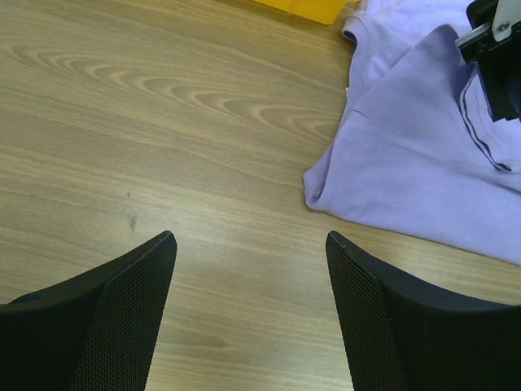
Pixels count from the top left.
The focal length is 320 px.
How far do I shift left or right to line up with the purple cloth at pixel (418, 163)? right by 6.5 inches
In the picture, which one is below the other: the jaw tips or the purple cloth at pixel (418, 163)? the jaw tips
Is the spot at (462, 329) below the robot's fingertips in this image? yes
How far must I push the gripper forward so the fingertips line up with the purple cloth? 6.0 inches
